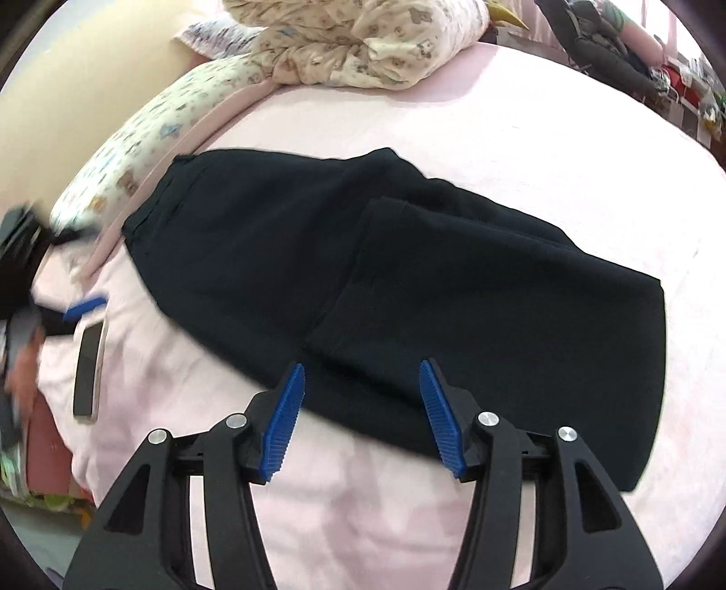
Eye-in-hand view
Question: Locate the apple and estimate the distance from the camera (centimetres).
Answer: I can't find the apple in this picture.

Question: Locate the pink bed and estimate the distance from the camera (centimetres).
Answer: column 544, row 135, 30.2 centimeters

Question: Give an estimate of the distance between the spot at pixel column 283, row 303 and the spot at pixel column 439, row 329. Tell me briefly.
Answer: ~12.0 centimeters

